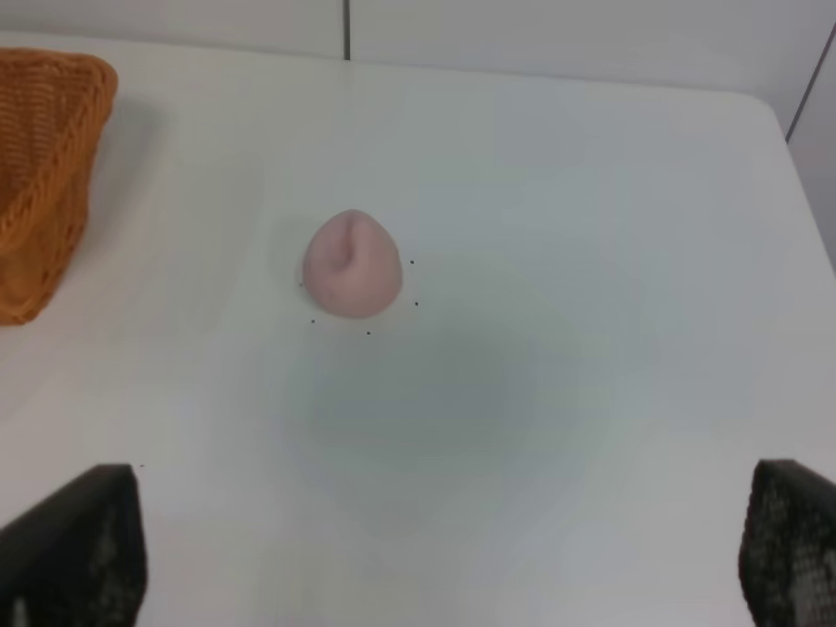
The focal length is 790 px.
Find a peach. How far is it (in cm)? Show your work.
Location: (353, 264)
Opposite edges: (317, 233), (389, 305)
Apparent span = √((389 - 317)² + (305 - 233)²) = 102 px
True span ≈ 6.3 cm
Depth = focal length · true span / apparent span = 790 · 6.3 / 102 = 48.8 cm
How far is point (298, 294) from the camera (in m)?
0.509
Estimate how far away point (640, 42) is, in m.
0.668
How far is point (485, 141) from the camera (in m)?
0.621
